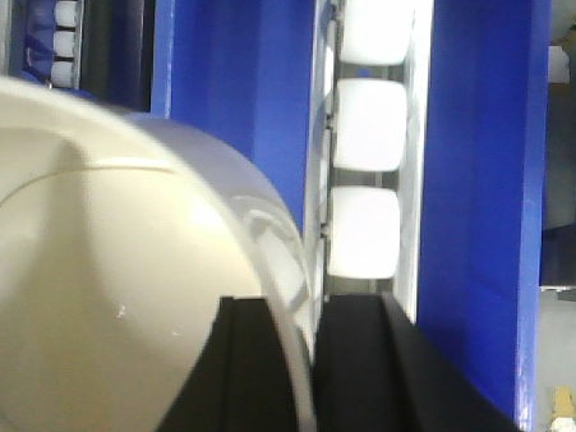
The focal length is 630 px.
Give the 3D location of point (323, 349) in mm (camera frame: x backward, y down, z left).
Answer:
(-101, 21, -6)

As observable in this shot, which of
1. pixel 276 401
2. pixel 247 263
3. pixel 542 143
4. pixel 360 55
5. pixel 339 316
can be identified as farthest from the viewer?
pixel 542 143

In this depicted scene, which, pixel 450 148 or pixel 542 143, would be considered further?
pixel 450 148

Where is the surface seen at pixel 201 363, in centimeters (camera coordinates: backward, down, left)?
(-9.6, 2.2, 1.3)

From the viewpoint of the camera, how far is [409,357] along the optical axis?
0.095 metres

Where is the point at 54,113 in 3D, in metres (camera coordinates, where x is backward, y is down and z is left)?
(-0.139, -0.022, 0.051)

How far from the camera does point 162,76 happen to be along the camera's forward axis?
1.894 ft

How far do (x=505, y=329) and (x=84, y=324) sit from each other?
1.597ft

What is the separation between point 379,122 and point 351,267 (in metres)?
0.049

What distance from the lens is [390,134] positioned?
206 millimetres

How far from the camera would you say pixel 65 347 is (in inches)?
6.80

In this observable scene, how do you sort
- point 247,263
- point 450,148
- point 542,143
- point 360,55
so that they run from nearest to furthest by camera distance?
1. point 247,263
2. point 360,55
3. point 542,143
4. point 450,148

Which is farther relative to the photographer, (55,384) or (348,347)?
(55,384)

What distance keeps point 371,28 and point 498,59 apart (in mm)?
470

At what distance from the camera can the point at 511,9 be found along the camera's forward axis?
1.950 feet

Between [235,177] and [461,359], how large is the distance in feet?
1.992

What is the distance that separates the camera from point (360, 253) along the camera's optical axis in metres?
0.207

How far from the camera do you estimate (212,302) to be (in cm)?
16.5

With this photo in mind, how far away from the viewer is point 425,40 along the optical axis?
206 millimetres

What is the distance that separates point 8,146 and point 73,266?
36mm

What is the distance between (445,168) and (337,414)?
65.5 cm

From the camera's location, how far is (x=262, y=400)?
8.9 cm

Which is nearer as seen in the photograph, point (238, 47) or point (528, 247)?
point (528, 247)
